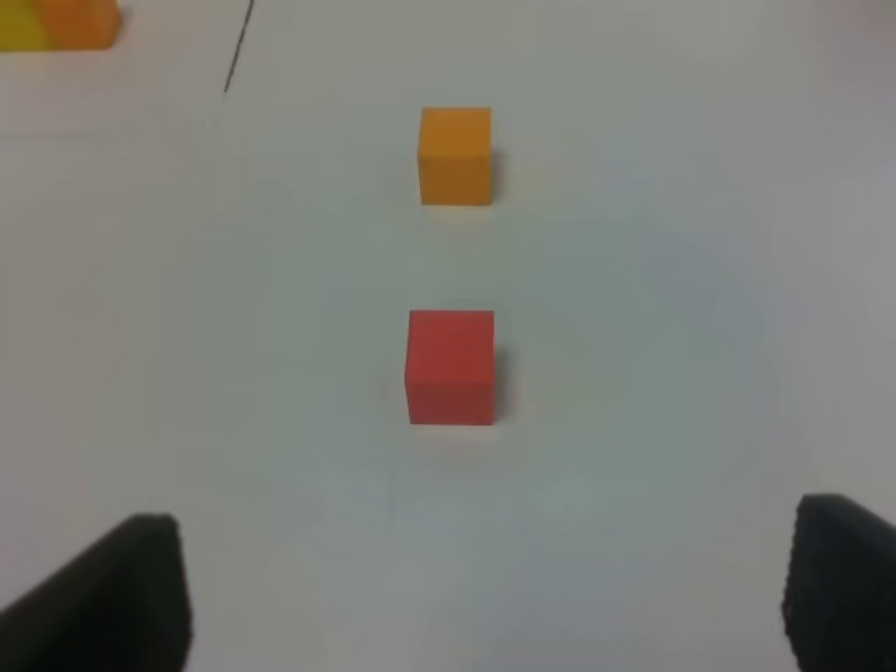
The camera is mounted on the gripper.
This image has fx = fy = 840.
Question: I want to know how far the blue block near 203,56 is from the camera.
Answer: I can't see the blue block here.

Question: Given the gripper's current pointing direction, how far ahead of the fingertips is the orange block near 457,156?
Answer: 0.380 m

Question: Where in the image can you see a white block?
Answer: I don't see any white block in this image.

